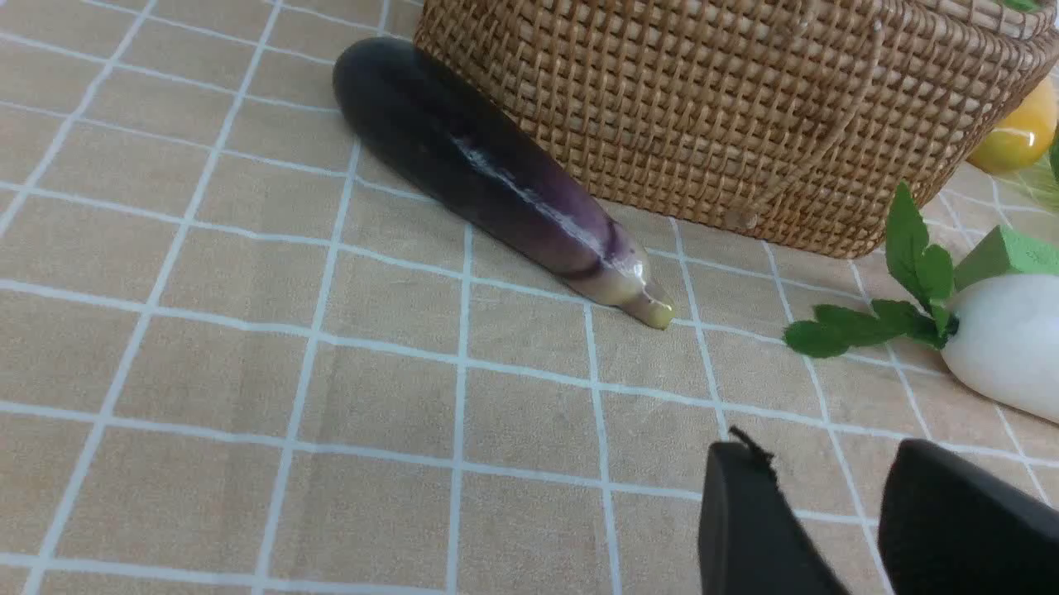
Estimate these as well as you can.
### In the real world, how wide is the glossy dark purple eggplant (cm)? Round it. Spell it out.
Four centimetres.

### What's the biggest dimension of the glossy dark purple eggplant (cm)? Round it. Spell it out.
Sixteen centimetres.

### For this image, determine the depth of the glossy dark purple eggplant. In cm, please. Round it. Spell it out.
Twenty-eight centimetres.

